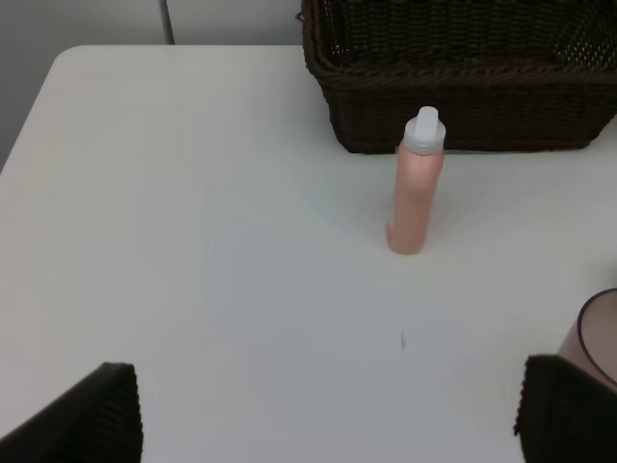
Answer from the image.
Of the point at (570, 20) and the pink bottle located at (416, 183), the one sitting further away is the point at (570, 20).
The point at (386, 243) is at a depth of 47.5 cm.
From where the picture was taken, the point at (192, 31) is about 68.0 cm away.
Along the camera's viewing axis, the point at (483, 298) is 43.9 cm out.
